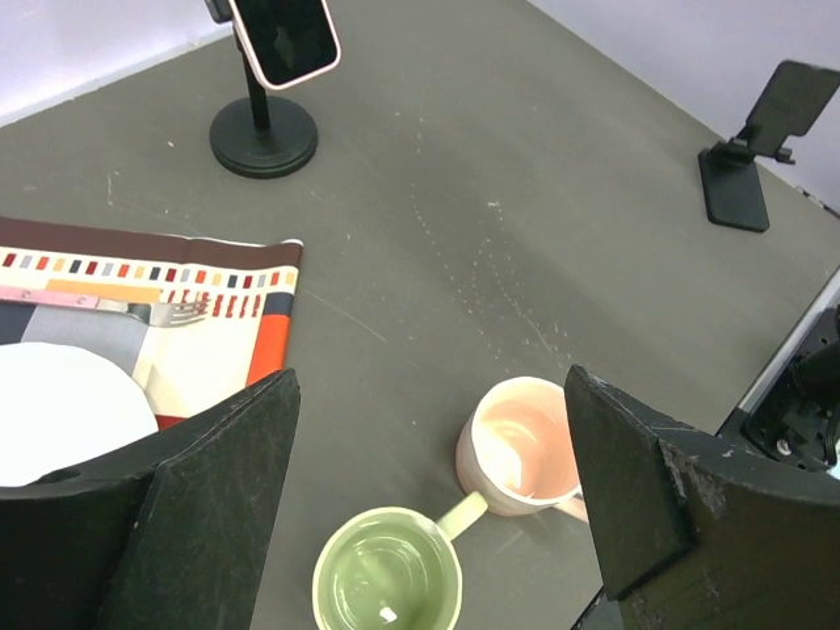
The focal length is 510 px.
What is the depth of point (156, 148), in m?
0.53
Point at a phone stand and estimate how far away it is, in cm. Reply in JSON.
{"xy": [797, 92], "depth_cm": 51.7}
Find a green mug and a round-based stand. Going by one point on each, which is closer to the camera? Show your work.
Green mug: at (386, 570), depth ≈ 36.8 cm
Round-based stand: at (278, 150), depth ≈ 53.2 cm
Compare the depths: 36.8 < 53.2
Closer: green mug
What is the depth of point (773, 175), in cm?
63.7
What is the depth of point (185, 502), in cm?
8.3
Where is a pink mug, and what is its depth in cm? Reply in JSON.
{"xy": [515, 456], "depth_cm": 42.4}
